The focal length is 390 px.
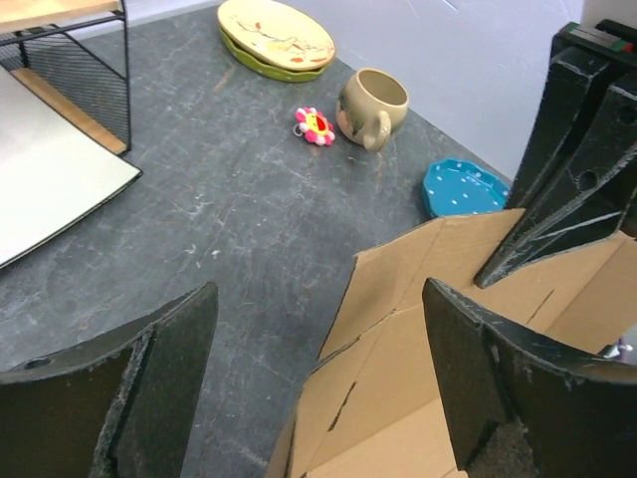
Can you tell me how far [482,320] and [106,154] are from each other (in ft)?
1.310

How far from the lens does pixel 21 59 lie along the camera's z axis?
0.434m

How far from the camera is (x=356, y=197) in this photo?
0.537 m

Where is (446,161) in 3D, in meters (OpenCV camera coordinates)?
(0.196, -0.126, 0.626)

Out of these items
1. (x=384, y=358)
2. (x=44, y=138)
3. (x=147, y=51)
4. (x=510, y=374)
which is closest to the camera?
(x=510, y=374)

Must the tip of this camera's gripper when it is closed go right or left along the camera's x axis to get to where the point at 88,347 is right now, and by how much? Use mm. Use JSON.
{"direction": "left", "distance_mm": 51}

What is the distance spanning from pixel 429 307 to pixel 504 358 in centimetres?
5.8

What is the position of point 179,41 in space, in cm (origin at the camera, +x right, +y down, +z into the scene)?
(-22.4, -30.8, 59.8)

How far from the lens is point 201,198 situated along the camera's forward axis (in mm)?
442

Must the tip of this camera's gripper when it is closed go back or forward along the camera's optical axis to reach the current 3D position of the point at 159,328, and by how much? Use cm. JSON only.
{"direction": "back", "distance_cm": 5.2}

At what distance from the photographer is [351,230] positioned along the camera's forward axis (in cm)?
49.8

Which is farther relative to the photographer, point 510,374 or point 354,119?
point 354,119

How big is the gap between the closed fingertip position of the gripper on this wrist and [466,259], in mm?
92

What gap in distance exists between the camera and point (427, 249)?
6.73 inches

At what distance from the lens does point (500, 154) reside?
0.735m

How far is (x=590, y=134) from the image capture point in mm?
166

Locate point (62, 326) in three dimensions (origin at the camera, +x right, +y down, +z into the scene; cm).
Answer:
(-21.6, 7.1, 31.8)

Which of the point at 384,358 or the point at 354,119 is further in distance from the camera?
the point at 354,119

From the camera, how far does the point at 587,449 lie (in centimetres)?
6.0

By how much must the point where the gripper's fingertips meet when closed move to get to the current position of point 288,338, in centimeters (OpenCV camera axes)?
(-3.4, 7.7, 23.4)

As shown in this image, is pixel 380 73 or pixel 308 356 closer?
pixel 308 356

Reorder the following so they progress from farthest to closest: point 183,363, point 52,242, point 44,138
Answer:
point 44,138 → point 52,242 → point 183,363

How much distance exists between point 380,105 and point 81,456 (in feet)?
1.734

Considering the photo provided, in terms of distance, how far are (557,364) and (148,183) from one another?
43.7cm

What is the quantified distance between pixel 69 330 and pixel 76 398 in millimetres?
308

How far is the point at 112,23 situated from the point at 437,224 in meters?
0.622

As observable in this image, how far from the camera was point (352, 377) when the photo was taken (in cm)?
21.5
